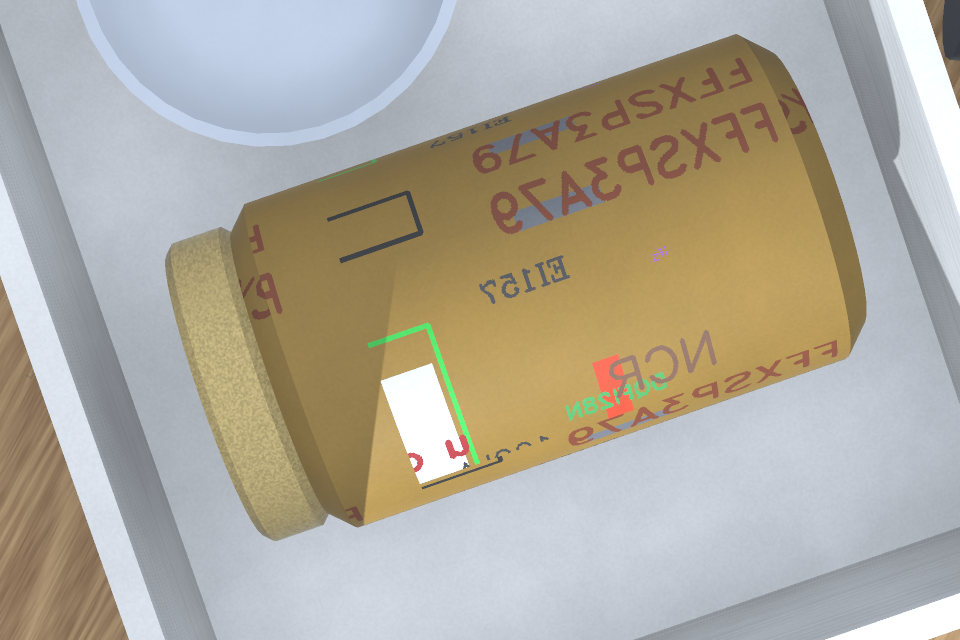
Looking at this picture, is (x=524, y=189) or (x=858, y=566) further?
(x=858, y=566)

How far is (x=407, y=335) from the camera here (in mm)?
510

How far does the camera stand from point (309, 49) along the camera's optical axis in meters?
0.58

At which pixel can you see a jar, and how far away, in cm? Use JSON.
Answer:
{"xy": [519, 290], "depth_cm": 51.0}

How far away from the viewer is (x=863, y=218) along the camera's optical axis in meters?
0.59

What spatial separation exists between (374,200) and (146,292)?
0.284ft

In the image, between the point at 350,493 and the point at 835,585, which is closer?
the point at 350,493

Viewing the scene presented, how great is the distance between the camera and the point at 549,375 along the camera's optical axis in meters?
0.52

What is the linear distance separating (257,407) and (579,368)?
0.07 meters

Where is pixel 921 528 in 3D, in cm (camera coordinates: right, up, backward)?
(10.6, -5.0, -58.9)

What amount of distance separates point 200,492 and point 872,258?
16.9 cm

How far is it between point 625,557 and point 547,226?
0.11 metres

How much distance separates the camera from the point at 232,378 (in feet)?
1.68

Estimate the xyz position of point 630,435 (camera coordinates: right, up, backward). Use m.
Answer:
(0.036, -0.028, -0.588)

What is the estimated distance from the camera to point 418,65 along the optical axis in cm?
56.3

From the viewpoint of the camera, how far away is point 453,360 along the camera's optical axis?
0.51 meters

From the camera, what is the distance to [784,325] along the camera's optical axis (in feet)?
1.71
